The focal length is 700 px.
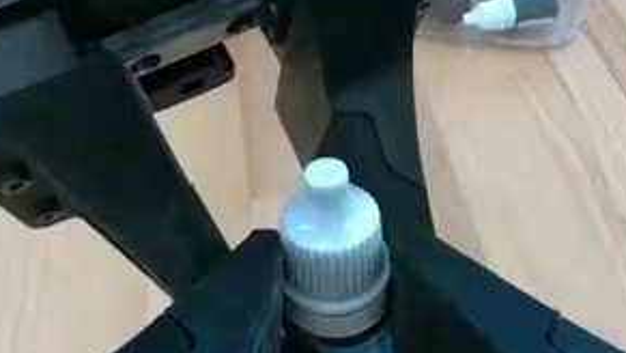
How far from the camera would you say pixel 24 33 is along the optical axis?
11.4 cm

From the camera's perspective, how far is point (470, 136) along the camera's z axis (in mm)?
346

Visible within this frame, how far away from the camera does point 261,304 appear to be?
78mm

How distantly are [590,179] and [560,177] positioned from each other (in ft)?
0.04

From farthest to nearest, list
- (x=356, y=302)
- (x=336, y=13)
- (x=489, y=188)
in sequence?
(x=489, y=188), (x=336, y=13), (x=356, y=302)

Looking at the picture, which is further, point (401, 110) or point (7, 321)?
point (7, 321)

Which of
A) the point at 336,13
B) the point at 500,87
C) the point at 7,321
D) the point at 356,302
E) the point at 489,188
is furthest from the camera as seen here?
the point at 500,87

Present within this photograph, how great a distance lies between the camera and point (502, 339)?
7.0 centimetres

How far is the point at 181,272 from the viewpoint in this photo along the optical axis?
0.12 meters

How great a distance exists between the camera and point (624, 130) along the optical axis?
345 millimetres

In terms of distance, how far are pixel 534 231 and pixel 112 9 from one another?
0.23 metres

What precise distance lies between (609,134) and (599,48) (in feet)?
0.21

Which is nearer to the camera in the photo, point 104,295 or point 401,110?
point 401,110

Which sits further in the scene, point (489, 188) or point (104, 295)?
point (489, 188)

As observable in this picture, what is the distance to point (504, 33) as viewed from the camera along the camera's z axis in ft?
1.22

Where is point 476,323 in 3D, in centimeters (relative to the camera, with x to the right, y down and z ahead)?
(1.6, 1.5, 7.4)

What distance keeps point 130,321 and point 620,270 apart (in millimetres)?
200

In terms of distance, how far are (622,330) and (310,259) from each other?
220 mm

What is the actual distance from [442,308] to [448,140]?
27.2 cm

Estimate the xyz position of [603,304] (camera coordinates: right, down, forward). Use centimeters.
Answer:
(11.2, 4.9, 28.5)

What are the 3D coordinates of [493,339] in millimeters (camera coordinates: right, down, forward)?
(17, 16, 70)

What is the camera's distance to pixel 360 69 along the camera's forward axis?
13.2 centimetres

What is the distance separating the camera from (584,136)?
34.4 cm
